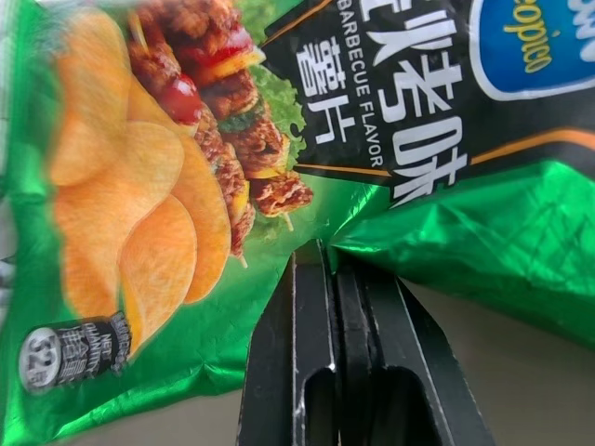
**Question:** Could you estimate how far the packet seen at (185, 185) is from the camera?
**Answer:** 10.8 centimetres

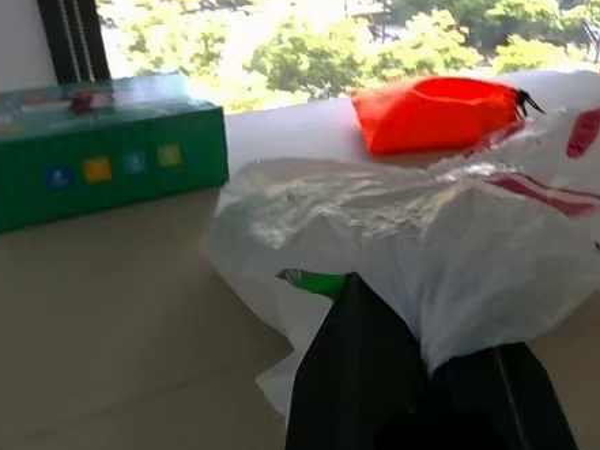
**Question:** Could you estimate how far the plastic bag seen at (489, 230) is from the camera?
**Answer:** 7.8 centimetres

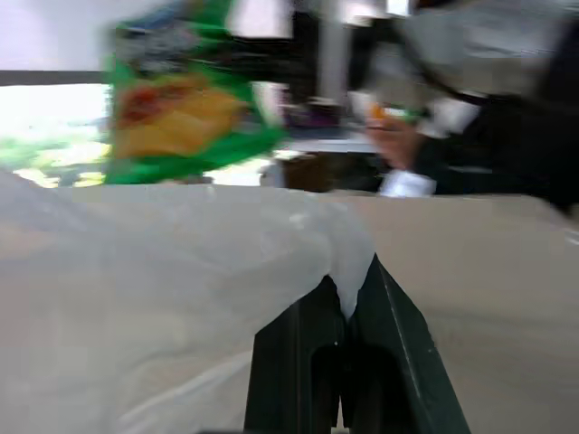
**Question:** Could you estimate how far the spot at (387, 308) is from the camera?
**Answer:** 6.7 centimetres

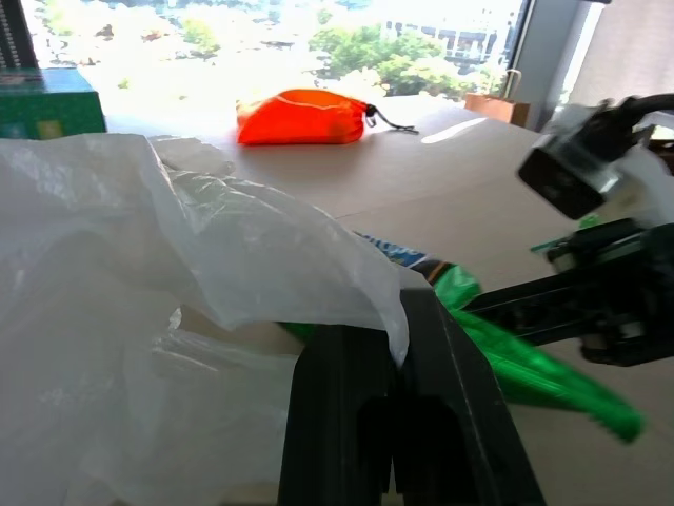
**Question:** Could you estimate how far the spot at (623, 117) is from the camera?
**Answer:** 15.7 centimetres

